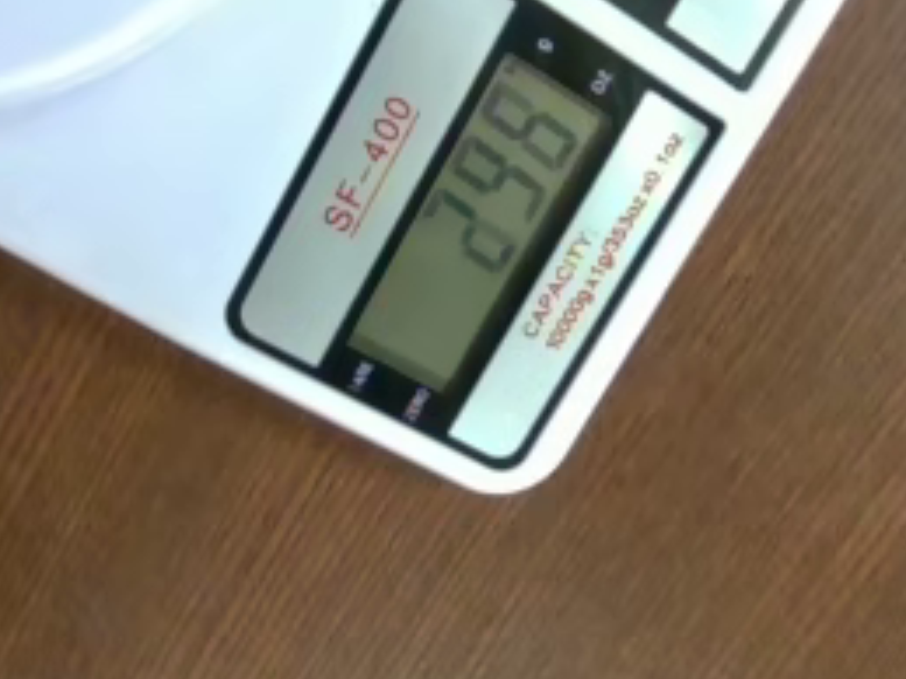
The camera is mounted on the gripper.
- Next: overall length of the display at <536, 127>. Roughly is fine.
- 5 cm.
